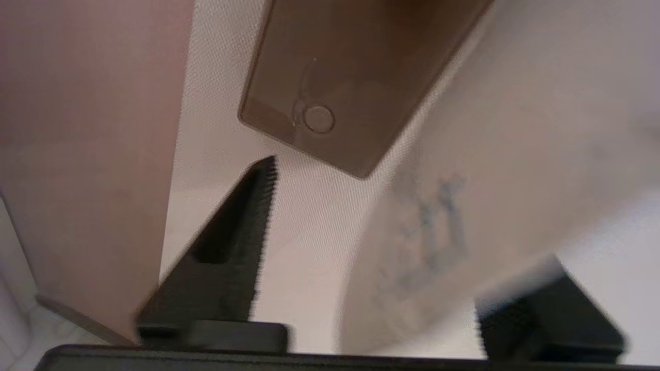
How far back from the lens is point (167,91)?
about 29.1 cm
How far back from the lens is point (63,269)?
about 63.8 cm
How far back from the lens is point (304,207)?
about 20.1 cm
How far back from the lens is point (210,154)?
about 20.0 cm
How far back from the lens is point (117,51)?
about 28.0 cm
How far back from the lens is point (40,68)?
about 32.0 cm
